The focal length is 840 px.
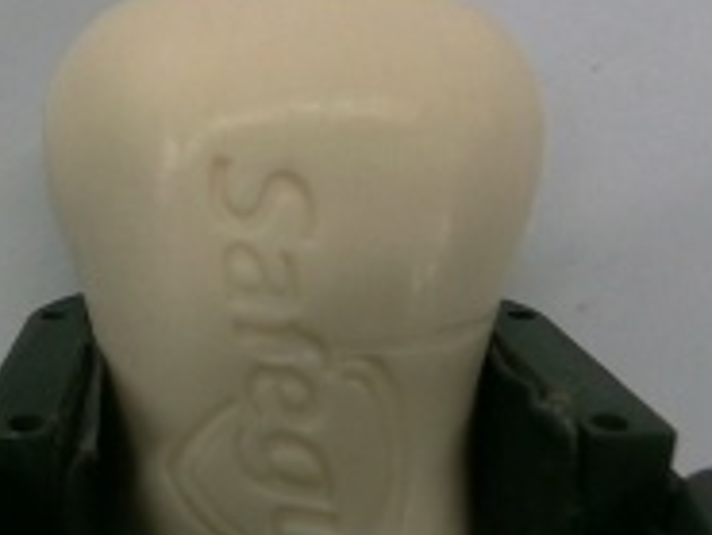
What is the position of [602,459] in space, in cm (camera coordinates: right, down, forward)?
(2.0, 1.6, 7.4)

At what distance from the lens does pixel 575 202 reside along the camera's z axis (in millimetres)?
135

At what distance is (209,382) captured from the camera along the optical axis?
0.257ft

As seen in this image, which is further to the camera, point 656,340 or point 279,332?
point 656,340

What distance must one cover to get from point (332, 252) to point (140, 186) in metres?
0.019

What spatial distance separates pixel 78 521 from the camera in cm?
7.3

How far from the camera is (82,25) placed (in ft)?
0.393

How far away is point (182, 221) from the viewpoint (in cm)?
7.5

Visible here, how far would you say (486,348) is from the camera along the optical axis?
9.0cm

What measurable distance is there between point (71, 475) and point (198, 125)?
33 millimetres

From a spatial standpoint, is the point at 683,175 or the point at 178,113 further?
the point at 683,175

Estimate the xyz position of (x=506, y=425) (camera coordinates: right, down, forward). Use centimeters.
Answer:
(1.4, 1.6, 8.6)

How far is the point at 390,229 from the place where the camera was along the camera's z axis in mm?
77

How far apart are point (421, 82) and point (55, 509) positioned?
0.165 feet

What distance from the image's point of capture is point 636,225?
0.448 ft

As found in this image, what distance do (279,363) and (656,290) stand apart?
3.14 inches

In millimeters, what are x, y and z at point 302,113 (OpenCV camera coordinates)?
(-5, -14, 75)

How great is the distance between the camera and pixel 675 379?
0.139m

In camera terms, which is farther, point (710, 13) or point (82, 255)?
point (710, 13)

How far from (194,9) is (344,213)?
26 millimetres

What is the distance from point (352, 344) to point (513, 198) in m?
0.022
